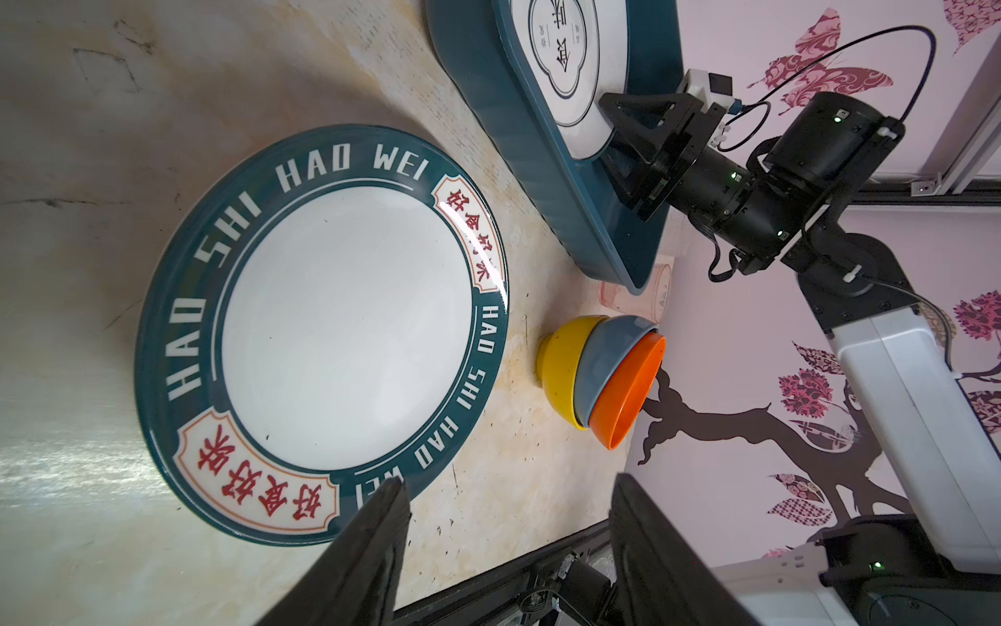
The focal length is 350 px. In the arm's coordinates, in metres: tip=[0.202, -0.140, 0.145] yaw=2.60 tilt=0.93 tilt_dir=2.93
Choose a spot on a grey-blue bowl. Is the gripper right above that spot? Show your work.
Grey-blue bowl: at (613, 337)
Going straight down, the gripper lands at: (295, 376)
Gap right in the picture ≈ 0.231 m
Gap up in the picture ≈ -0.027 m (measured in the arm's xy plane; from this camera angle, the point appears above the landing spot)
Picture right, in the arm's axes = (cos(yaw), sin(yaw)) = (cos(2.60), sin(2.60)) = (-0.857, 0.516)
Picture up, in the arm's axes = (-sin(yaw), cos(yaw)) = (-0.516, -0.857)
Move = gap right · picture right + gap up · picture up = 0.231 · (-0.857, 0.516) + (-0.027) · (-0.516, -0.857) = (-0.184, 0.142) m
Goal = tip + move = (0.202, -0.140) + (-0.184, 0.142) = (0.018, 0.002) m
Length of the move = √((-0.184)² + 0.142²) = 0.232 m
Lined up (within 0.02 m)? 0.232 ≥ 0.02, so no
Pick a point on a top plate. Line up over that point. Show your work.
Top plate: at (325, 324)
Going straight down, the gripper lands at: (295, 376)
Gap right in the picture ≈ 0.017 m
Gap up in the picture ≈ 0.021 m
Picture right, in the arm's axes = (cos(yaw), sin(yaw)) = (cos(2.60), sin(2.60)) = (-0.857, 0.516)
Picture up, in the arm's axes = (-sin(yaw), cos(yaw)) = (-0.516, -0.857)
Move = gap right · picture right + gap up · picture up = 0.017 · (-0.857, 0.516) + 0.021 · (-0.516, -0.857) = (-0.025, -0.009) m
Goal = tip + move = (0.202, -0.140) + (-0.025, -0.009) = (0.177, -0.149) m
Length of the move = √((-0.025)² + (-0.009)²) = 0.027 m
Lined up before the move (within 0.02 m)? 0.027 ≥ 0.02, so no
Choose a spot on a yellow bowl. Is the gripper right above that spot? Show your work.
Yellow bowl: at (561, 346)
Going straight down, the gripper lands at: (295, 376)
Gap right in the picture ≈ 0.225 m
Gap up in the picture ≈ -0.042 m (measured in the arm's xy plane; from this camera angle, the point appears above the landing spot)
Picture right, in the arm's axes = (cos(yaw), sin(yaw)) = (cos(2.60), sin(2.60)) = (-0.857, 0.516)
Picture up, in the arm's axes = (-sin(yaw), cos(yaw)) = (-0.516, -0.857)
Move = gap right · picture right + gap up · picture up = 0.225 · (-0.857, 0.516) + (-0.042) · (-0.516, -0.857) = (-0.171, 0.152) m
Goal = tip + move = (0.202, -0.140) + (-0.171, 0.152) = (0.031, 0.012) m
Length of the move = √((-0.171)² + 0.152²) = 0.229 m
Lined up (within 0.02 m)? 0.229 ≥ 0.02, so no
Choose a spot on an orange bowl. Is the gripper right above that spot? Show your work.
Orange bowl: at (623, 394)
Going straight down, the gripper lands at: (295, 376)
Gap right in the picture ≈ 0.208 m
Gap up in the picture ≈ -0.063 m
Picture right, in the arm's axes = (cos(yaw), sin(yaw)) = (cos(2.60), sin(2.60)) = (-0.857, 0.516)
Picture up, in the arm's axes = (-sin(yaw), cos(yaw)) = (-0.516, -0.857)
Move = gap right · picture right + gap up · picture up = 0.208 · (-0.857, 0.516) + (-0.063) · (-0.516, -0.857) = (-0.146, 0.161) m
Goal = tip + move = (0.202, -0.140) + (-0.146, 0.161) = (0.056, 0.021) m
Length of the move = √((-0.146)² + 0.161²) = 0.217 m
Lined up (within 0.02 m)? 0.217 ≥ 0.02, so no
